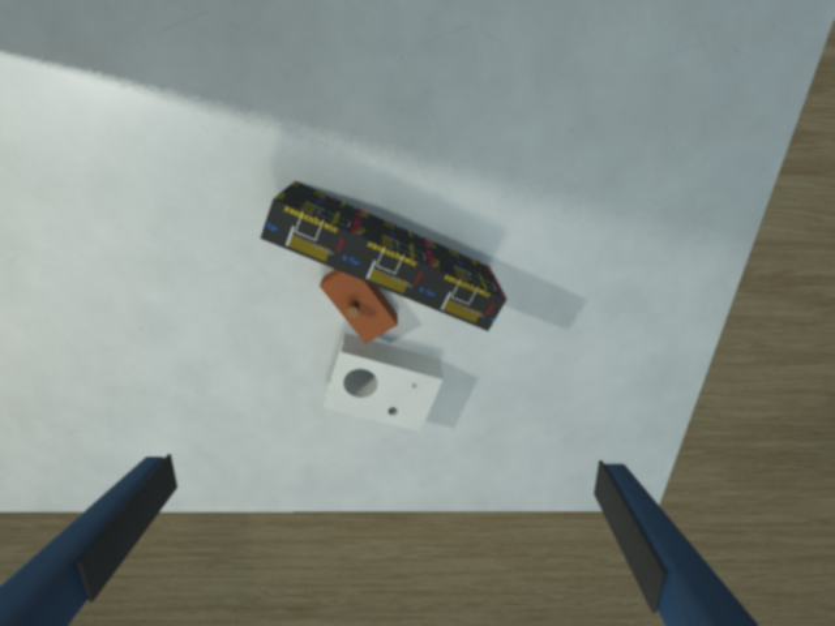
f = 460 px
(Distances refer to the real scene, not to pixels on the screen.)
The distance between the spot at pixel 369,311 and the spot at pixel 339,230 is 10.6 cm.
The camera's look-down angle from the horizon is 65°.
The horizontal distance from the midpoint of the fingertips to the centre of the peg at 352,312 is 9.2 cm.
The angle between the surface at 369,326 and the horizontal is 0°.
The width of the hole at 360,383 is 3.3 cm.
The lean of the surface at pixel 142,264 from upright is 90°.
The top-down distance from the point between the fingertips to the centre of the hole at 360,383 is 16.3 cm.
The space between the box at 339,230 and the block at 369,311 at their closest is 1.0 cm.
